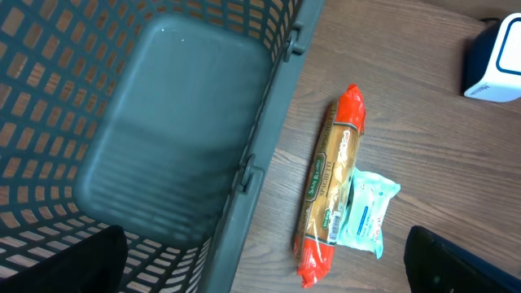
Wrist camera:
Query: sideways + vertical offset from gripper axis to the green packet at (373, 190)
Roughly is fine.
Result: Right by 18 cm and down by 18 cm.
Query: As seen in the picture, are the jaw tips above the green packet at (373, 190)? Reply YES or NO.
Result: NO.
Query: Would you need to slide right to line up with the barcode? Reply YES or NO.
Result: YES.
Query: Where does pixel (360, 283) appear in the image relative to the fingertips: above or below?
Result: Below.
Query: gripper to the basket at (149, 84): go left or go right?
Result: Left.
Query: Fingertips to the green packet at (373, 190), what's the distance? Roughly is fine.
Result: 38 cm.
